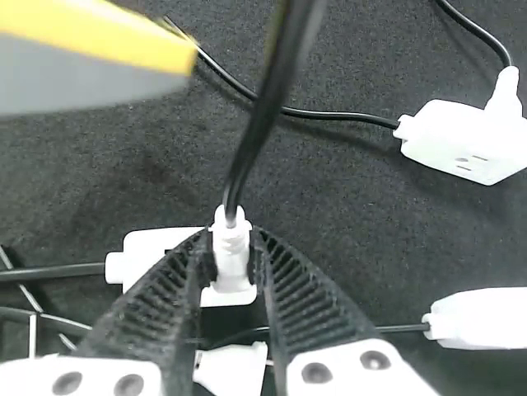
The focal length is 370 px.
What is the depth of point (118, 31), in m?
0.071
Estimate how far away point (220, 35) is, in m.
0.194
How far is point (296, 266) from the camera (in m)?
0.109
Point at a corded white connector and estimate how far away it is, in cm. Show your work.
Location: (464, 140)
Endpoints: (455, 102), (491, 184)
Apparent span = √((491 - 455)² + (184 - 102)²) = 90 px
True span ≈ 4.1 cm
Distance from the camera = focal length · true span / apparent span = 370 · 4.1 / 90 = 16.9 cm
